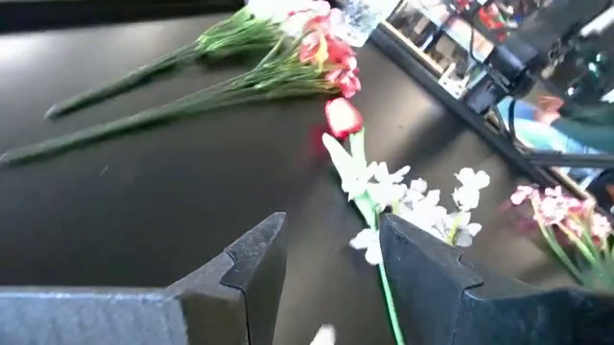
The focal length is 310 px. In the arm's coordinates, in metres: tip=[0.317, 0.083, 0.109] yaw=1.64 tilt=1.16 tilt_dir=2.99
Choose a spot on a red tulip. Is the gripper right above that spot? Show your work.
Red tulip: at (343, 116)
Where the gripper would land: (239, 326)
Offset right in the picture ≈ 0.074 m
Offset up in the picture ≈ 0.218 m
Picture right, in the arm's axes = (cos(yaw), sin(yaw)) = (cos(1.64), sin(1.64)) = (-0.069, 0.998)
Picture up, in the arm's axes = (-sin(yaw), cos(yaw)) = (-0.998, -0.069)
Move = offset right × picture right + offset up × picture up = 0.074 × (-0.069, 0.998) + 0.218 × (-0.998, -0.069) = (-0.223, 0.059) m
New position = tip + move = (0.317, 0.083) + (-0.223, 0.059) = (0.094, 0.142) m
Distance to move = √((-0.223)² + 0.059²) = 0.231 m
Lined up (within 0.02 m)? 0.231 ≥ 0.02, so no
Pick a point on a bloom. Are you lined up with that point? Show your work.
Bloom: at (366, 241)
Where the gripper would land: (239, 326)
Offset right in the picture ≈ 0.099 m
Offset up in the picture ≈ 0.083 m
Picture right, in the arm's axes = (cos(yaw), sin(yaw)) = (cos(1.64), sin(1.64)) = (-0.069, 0.998)
Picture up, in the arm's axes = (-sin(yaw), cos(yaw)) = (-0.998, -0.069)
Move = offset right × picture right + offset up × picture up = 0.099 × (-0.069, 0.998) + 0.083 × (-0.998, -0.069) = (-0.090, 0.093) m
New position = tip + move = (0.317, 0.083) + (-0.090, 0.093) = (0.227, 0.176) m
Distance to move = √((-0.090)² + 0.093²) = 0.129 m
Lined up (within 0.02 m)? 0.129 ≥ 0.02, so no
